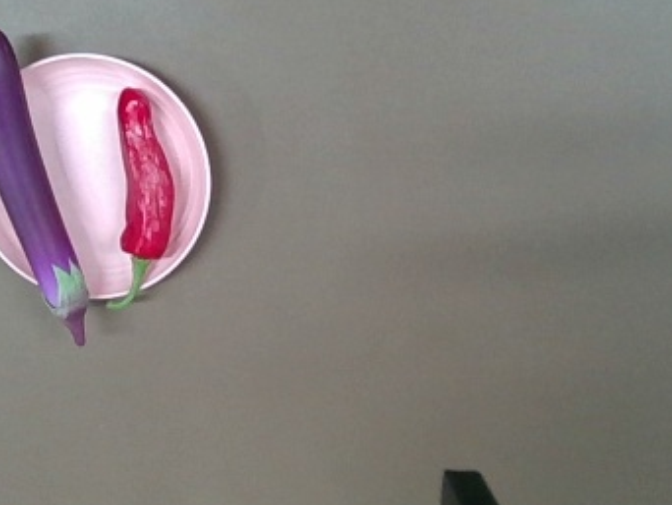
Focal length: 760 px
Could you tell me how far apart the spot at pixel (541,382) and the spot at pixel (122,411) really are (centimetres)? 36.7 centimeters
What is the direct line distance between the spot at pixel (16,187) and the spot at pixel (515,250) (centimetres)? 40.1 centimeters
How far would I have to move to get from the spot at pixel (545,388) to the spot at pixel (244,18) in a straight line (centimetres)? 40.3 centimeters
Estimate the distance between the camera and the spot at pixel (122,411). Use centimetres. 66.9 centimeters
Determine whether the spot at pixel (545,388) is located at a distance greater than 40 centimeters from the camera. yes
